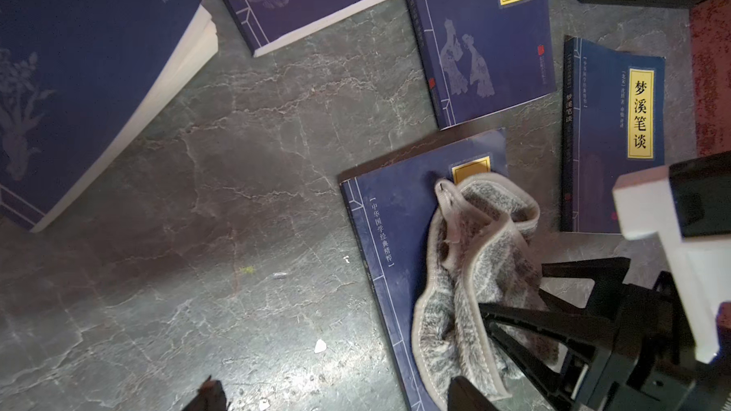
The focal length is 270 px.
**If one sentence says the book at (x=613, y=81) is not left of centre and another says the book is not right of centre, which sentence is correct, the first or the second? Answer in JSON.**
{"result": "the first"}

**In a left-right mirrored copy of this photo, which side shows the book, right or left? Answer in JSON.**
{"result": "left"}

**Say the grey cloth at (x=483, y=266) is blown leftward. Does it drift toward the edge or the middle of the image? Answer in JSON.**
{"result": "the middle"}

